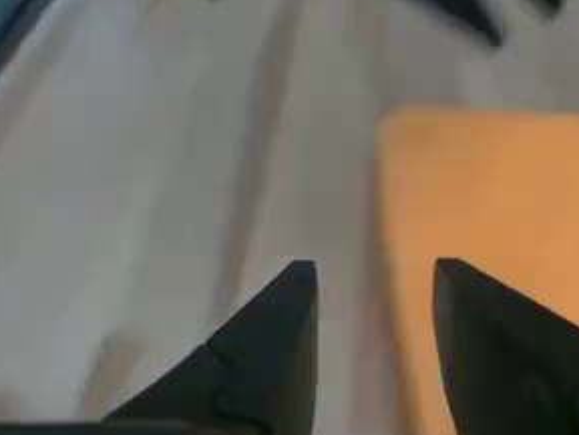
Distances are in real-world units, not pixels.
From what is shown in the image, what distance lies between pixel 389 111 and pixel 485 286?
0.761ft

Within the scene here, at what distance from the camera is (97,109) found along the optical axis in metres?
0.311

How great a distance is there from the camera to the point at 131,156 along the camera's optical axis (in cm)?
29.2

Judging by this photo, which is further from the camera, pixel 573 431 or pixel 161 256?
pixel 161 256

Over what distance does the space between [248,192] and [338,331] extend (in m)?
0.075

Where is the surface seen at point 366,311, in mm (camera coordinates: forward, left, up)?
(242, -29, -34)

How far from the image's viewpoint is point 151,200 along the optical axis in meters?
0.275

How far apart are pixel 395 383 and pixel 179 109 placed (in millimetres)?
165

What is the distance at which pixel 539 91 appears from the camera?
32.9 cm

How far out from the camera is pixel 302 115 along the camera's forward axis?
0.312 m

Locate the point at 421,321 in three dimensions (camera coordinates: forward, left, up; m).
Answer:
(0.237, -0.048, -0.037)

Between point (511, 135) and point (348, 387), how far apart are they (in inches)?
5.90

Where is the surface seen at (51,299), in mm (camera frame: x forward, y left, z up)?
(243, 87, -29)

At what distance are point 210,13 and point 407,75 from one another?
11.9 centimetres

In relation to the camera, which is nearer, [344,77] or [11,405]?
[11,405]

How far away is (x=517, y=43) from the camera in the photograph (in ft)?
1.168

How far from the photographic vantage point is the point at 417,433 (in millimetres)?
213

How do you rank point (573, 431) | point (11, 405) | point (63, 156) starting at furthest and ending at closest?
point (63, 156) > point (11, 405) > point (573, 431)

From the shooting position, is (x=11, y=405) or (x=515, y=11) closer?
(x=11, y=405)

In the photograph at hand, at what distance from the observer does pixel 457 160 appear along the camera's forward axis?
0.291 m

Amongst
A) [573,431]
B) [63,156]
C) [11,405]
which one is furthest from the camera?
[63,156]

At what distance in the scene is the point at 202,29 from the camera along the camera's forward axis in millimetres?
356

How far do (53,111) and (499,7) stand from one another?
26.0cm
